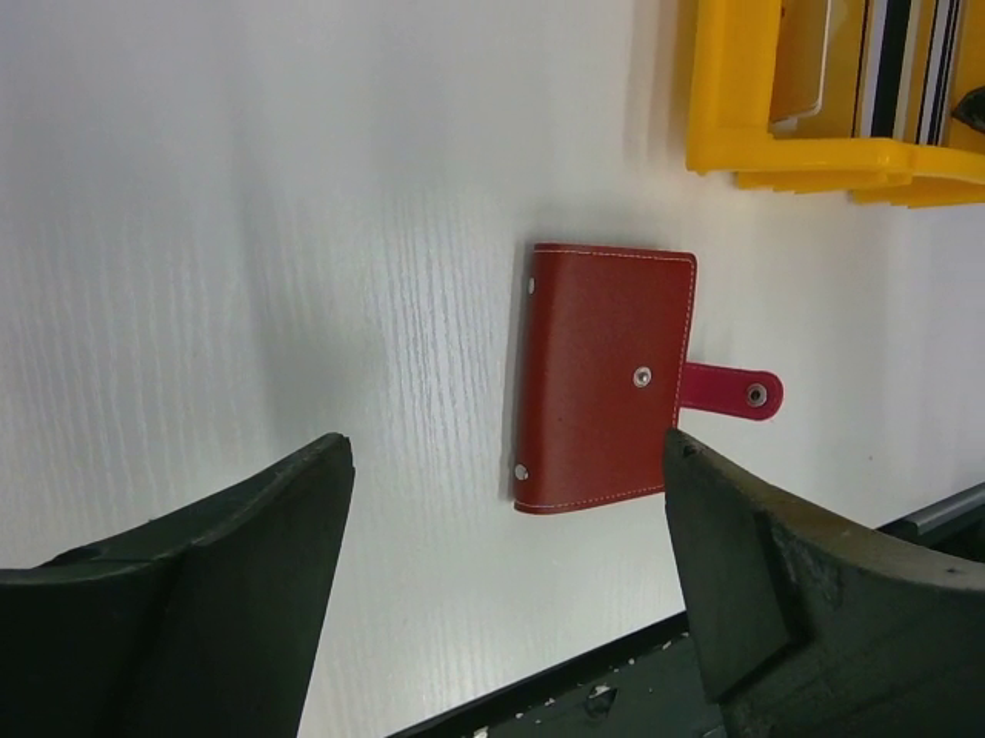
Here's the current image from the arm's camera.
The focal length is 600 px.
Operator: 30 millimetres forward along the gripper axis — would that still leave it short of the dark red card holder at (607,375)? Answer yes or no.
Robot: Yes
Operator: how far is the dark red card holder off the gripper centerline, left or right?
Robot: Right by 41 millimetres
